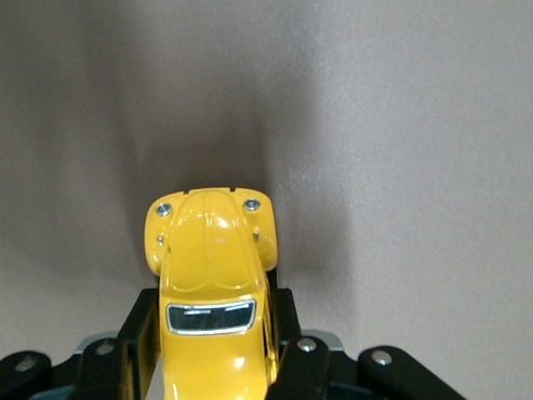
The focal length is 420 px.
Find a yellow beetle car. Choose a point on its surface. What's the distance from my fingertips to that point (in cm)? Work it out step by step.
Where the fingertips would meet: at (217, 308), depth ≈ 16.4 cm
Yellow beetle car: at (210, 238), depth ≈ 14.1 cm
Ahead = object depth − fingertip depth = 14.1 − 16.4 = -2.3 cm
Right of the fingertips ≈ -0.1 cm
Down from the fingertips ≈ -3.2 cm
Straight-line distance = √(ahead² + right² + down²) = √((-2.3)² + (-0.1)² + (-3.2)²) = 3.9 cm
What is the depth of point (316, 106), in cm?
15.7
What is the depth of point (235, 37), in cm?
15.3
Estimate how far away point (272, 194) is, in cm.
16.1
